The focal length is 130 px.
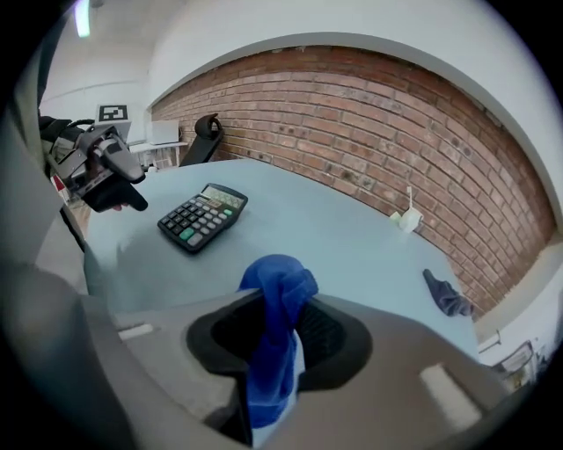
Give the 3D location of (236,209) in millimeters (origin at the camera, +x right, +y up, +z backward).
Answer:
(-86, 30, -243)

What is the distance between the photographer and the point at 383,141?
41.9cm

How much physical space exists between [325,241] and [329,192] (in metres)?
0.367

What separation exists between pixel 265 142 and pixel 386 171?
0.660 metres

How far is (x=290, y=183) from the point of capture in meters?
0.546

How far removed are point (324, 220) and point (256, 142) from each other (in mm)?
695

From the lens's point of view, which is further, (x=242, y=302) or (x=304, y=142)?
(x=304, y=142)

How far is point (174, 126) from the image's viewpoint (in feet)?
3.406

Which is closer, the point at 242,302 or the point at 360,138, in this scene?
the point at 242,302

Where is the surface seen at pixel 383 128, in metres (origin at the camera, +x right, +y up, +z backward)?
(0.420, 0.399, -0.394)

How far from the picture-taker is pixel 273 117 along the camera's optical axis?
2.043 ft

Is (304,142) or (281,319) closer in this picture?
(281,319)

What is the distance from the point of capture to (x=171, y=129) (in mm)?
1037

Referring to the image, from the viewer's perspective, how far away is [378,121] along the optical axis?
1.288 feet

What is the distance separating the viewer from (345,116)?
453 mm

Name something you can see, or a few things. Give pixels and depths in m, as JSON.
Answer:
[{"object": "blue cloth", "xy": [276, 286], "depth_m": 0.097}]

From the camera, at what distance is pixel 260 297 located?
9.0cm

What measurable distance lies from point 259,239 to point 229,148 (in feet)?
3.141
